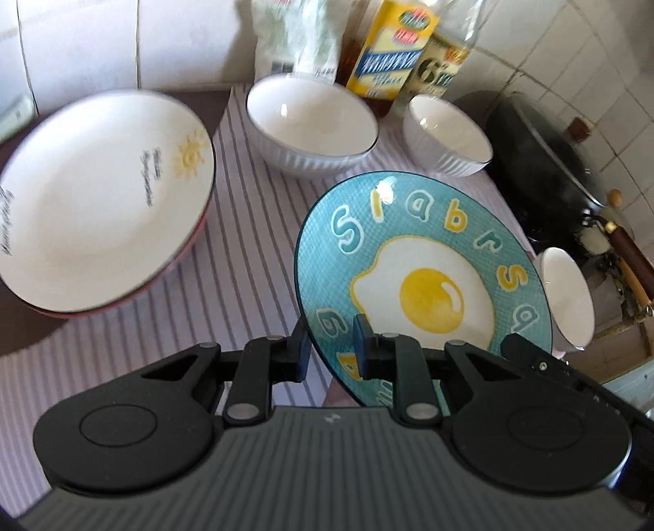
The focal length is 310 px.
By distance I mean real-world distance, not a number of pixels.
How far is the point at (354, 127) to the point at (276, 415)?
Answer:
approx. 26.2 centimetres
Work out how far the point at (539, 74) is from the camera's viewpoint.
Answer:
approx. 43.5 centimetres
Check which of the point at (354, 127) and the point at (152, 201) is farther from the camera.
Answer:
the point at (354, 127)
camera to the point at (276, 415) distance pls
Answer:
approx. 6.0 centimetres
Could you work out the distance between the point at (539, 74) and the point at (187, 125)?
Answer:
approx. 65.0 centimetres
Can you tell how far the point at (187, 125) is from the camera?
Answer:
approx. 21.6 centimetres
